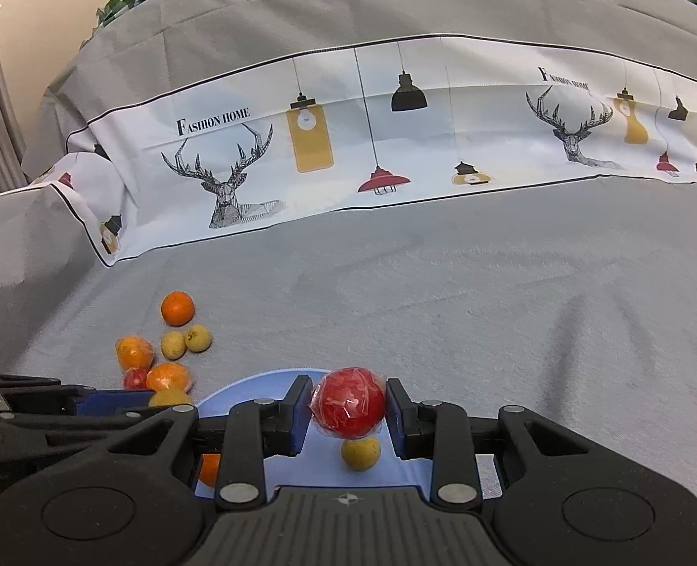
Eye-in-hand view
How far off is point (x=102, y=251) from whoever took this picture, in m? Tell me briefly.
0.504 m.
What's the camera depth reading for point (x=56, y=449), in m? Tell me briefly.
0.086 m from the camera.
Checking: how far is the yellow fruit seen at (x=360, y=453) from point (x=102, y=251), in m? Answer in a sentence.
That's roughly 0.522 m.
Estimate, in the real 3D scene, the distance from the red wrapped fruit seen at (x=349, y=402) to point (x=56, y=449). [m] Tell me briefly.
roughly 0.108 m
Which has the larger distance to the camera, the red wrapped fruit seen at (x=349, y=402) or the yellow fruit seen at (x=360, y=453)? Answer in a sentence.
The yellow fruit sits farther back.
